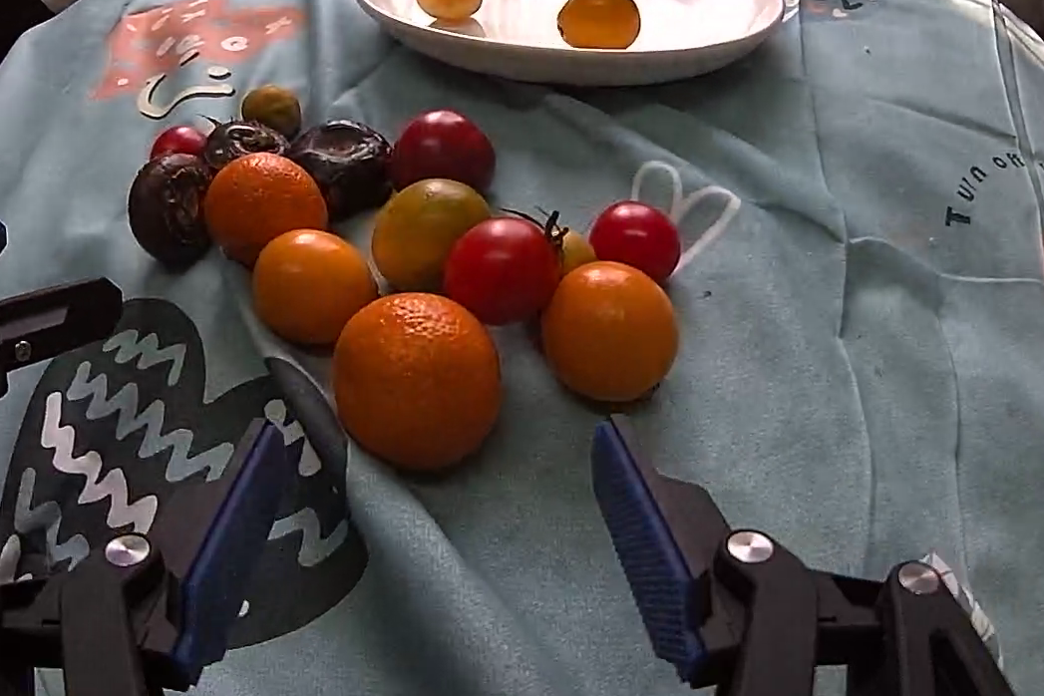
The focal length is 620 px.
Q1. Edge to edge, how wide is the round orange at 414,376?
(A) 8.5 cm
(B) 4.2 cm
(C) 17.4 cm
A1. (B)

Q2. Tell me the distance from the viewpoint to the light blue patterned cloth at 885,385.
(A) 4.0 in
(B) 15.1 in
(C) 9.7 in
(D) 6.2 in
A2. (D)

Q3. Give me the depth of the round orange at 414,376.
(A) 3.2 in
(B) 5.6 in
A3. (B)

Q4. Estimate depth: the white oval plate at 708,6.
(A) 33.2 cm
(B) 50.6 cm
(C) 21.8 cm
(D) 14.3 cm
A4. (A)

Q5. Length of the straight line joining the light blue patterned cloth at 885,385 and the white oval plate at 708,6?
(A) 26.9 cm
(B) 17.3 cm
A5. (A)

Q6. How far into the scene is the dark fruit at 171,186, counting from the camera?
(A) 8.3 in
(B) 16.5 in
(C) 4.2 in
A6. (A)

